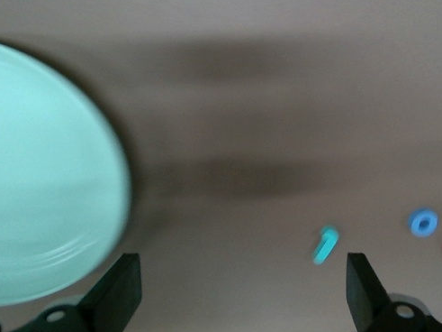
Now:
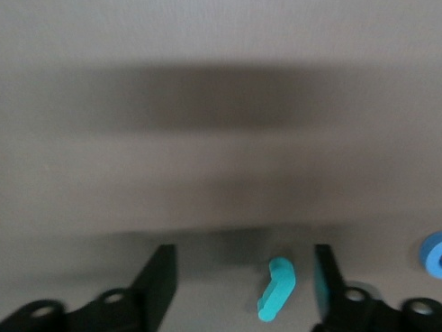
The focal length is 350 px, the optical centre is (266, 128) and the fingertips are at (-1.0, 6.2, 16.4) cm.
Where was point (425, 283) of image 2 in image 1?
[411, 239]
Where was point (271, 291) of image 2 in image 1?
[322, 246]
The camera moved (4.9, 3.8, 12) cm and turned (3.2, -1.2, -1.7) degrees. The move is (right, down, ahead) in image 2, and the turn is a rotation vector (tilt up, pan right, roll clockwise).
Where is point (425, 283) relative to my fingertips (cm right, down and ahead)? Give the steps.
Same point in image 1: (411, 239)
Lens distortion: small, but the parallax is too slight for a reliable depth
Depth ~ 19.3 cm
Right of the camera = (x - centre x) * depth / focal length = (425 - 266) * 19.3 / 350 = 8.8 cm
Down from the camera = (y - centre y) * depth / focal length = (283 - 128) * 19.3 / 350 = 8.5 cm
From the fingertips = (right, down, depth) - fingertips = (8.8, 8.5, 19.3) - (-1.0, 6.2, 16.4) = (9.8, 2.3, 2.9) cm
Between the fingers? no
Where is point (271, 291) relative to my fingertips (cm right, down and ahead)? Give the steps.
Same point in image 1: (322, 246)
Lens distortion: small
Without the rotation = (322, 246) rotated by (-3.2, 1.2, 1.7) degrees = (327, 270)
Disparity in x = 327 - 271 = 56 px
Pixels from centre = 327 - 266 = 61 px
Depth = (focal length * move right - pixels from centre * move ahead) / disparity = (350 * 4.9 - 61 * 12) / 56 = (1715 - 732) / 56 = 983 / 56 = 17.6 cm
Right of the camera = (x - centre x) * depth / focal length = (271 - 266) * 17.6 / 350 = 0.3 cm
Down from the camera = (y - centre y) * depth / focal length = (291 - 128) * 17.6 / 350 = 8.2 cm
From the fingertips = (right, down, depth) - fingertips = (0.3, 8.2, 17.6) - (-1.0, 6.2, 16.4) = (1.3, 2.0, 1.2) cm
Between the fingers? no
